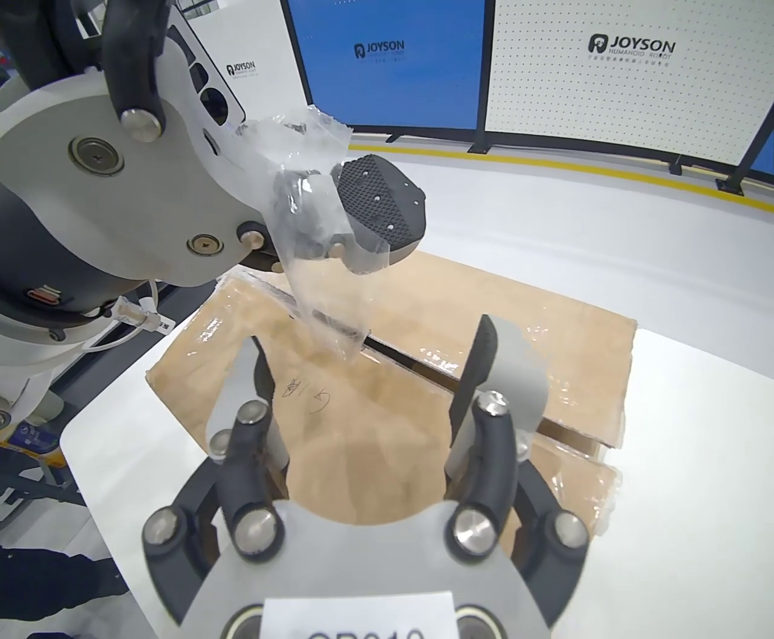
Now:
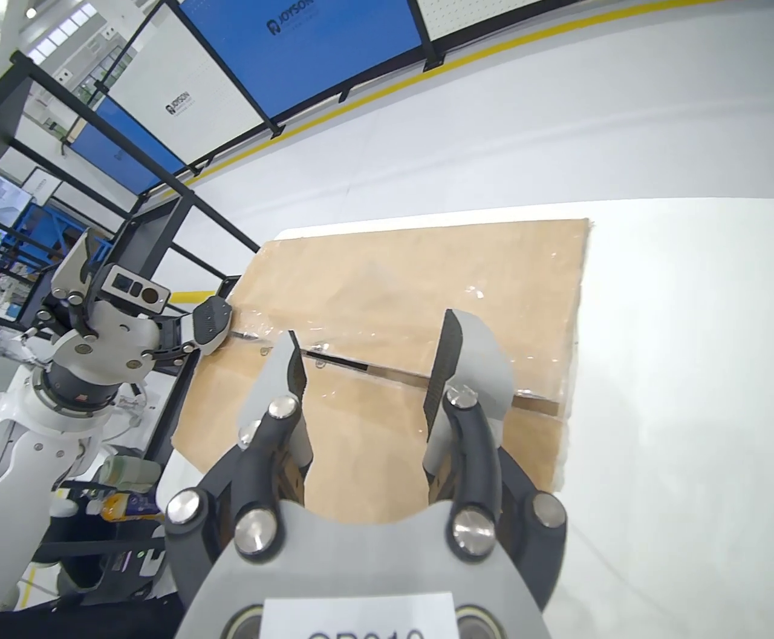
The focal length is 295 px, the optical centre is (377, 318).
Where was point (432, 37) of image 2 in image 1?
[486, 128]
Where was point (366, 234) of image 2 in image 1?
[433, 254]
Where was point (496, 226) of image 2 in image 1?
[561, 294]
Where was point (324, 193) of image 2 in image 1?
hidden
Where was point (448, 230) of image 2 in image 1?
[516, 281]
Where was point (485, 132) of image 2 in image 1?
[501, 222]
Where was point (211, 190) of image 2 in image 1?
hidden
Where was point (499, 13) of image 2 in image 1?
[547, 134]
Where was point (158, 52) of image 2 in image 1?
[247, 18]
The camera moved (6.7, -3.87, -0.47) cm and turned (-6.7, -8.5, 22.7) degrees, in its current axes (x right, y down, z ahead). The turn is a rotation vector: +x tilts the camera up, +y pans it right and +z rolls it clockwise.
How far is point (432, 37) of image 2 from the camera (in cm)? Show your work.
Same point in image 1: (486, 128)
Lens distortion: too large to triangulate
Depth ≈ 176.5 cm
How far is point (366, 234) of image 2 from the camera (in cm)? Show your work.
Same point in image 1: (433, 254)
Lens distortion: small
Corrected for the turn = (433, 254) rotated by (6.7, 8.5, -22.7) degrees = (443, 188)
Parallax in x = 443 - 366 = 77 px
Pixels from centre = 443 - 377 = 66 px
Depth = (focal length × move right - pixels from centre × move ahead) / parallax = (295 × 6.7 - 66 × (-0.47)) / 77 = (1976.5 - (-31.02)) / 77 = 2007.52 / 77 = 26.1 cm
